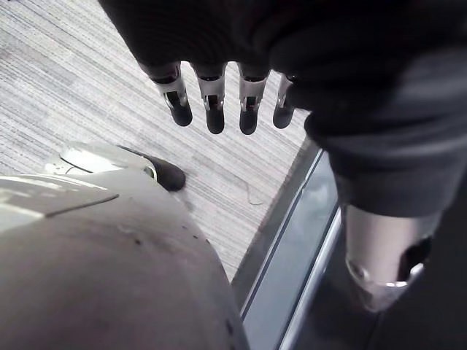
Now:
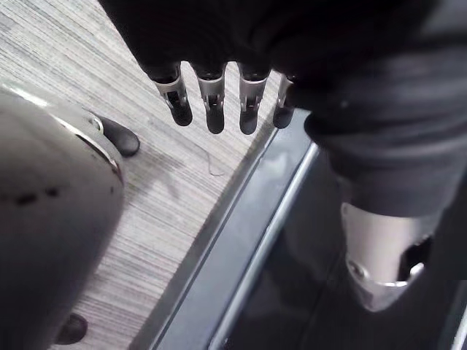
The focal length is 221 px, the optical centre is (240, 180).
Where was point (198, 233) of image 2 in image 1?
[240, 264]
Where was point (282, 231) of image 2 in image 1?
[330, 263]
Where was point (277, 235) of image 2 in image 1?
[325, 267]
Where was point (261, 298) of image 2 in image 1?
[313, 335]
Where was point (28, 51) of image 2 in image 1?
[89, 101]
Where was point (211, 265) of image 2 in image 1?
[260, 299]
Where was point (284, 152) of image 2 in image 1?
[325, 182]
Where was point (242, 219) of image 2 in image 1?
[289, 251]
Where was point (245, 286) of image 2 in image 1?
[296, 322]
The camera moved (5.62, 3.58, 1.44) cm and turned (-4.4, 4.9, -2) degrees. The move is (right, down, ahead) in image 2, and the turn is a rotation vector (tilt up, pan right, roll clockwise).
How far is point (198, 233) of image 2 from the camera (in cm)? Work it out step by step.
Match in image 1: (240, 264)
Lens distortion: small
Corrected for the turn = (240, 264) rotated by (4.4, -4.9, 2) degrees = (219, 245)
Parallax in x = 219 - 198 = 21 px
Pixels from centre = 219 - 240 = -21 px
Depth = (focal length * move right - pixels from centre * move ahead) / parallax = (221 * 5.62 - (-21) * 1.44) / 21 = (1242.02 - (-30.24)) / 21 = 1272.26 / 21 = 60.6 cm
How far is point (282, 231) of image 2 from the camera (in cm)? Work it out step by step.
Match in image 1: (330, 263)
Lens distortion: small
Corrected for the turn = (330, 263) rotated by (4.4, -4.9, 2) degrees = (304, 245)
Parallax in x = 304 - 282 = 22 px
Pixels from centre = 304 - 240 = 64 px
Depth = (focal length * move right - pixels from centre * move ahead) / parallax = (221 * 5.62 - 64 * 1.44) / 22 = (1242.02 - 92.16) / 22 = 1149.86 / 22 = 52.3 cm
